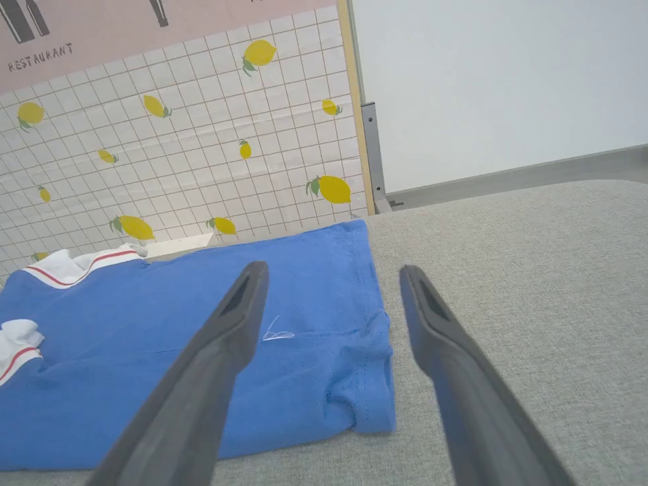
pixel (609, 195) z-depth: 0.342m
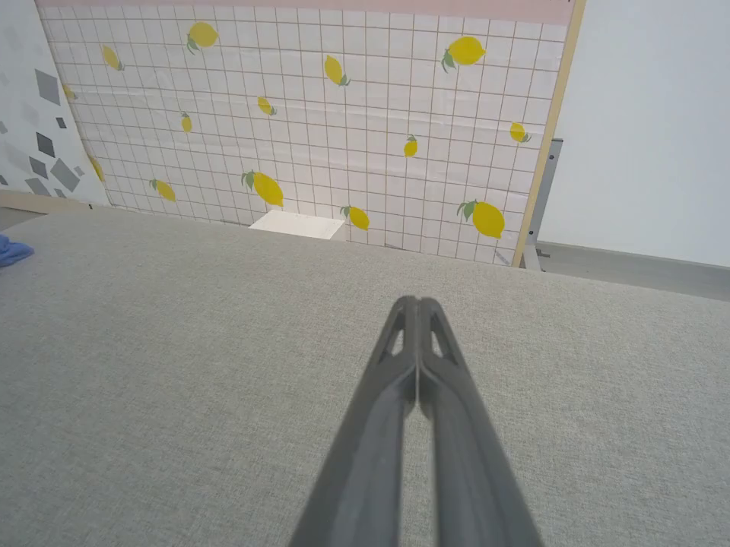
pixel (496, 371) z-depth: 0.274m
